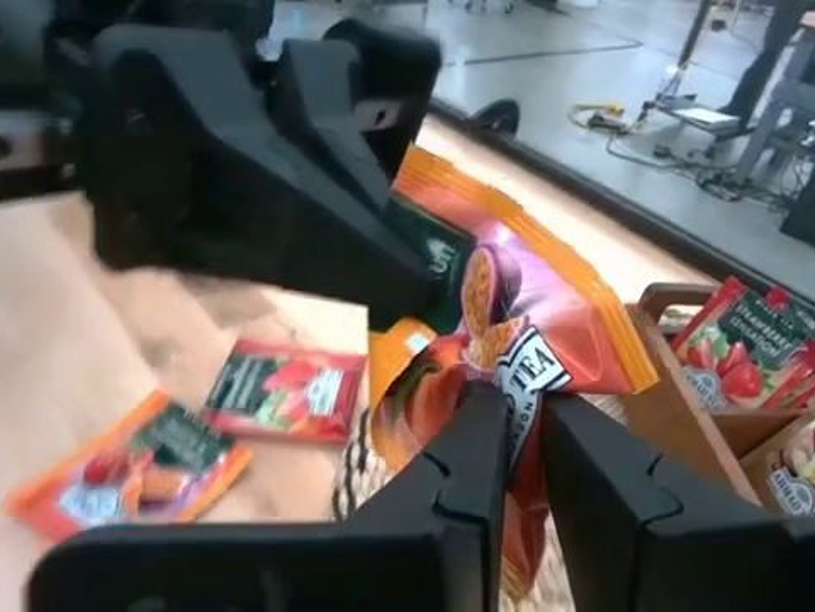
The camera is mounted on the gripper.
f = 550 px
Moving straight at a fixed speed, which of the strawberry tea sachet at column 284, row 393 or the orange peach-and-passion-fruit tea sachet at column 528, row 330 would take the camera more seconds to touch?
the strawberry tea sachet
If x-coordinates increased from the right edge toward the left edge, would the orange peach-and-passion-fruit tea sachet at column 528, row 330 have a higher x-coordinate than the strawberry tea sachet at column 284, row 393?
no
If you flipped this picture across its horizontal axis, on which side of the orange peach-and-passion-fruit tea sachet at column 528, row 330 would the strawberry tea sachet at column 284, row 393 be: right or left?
left
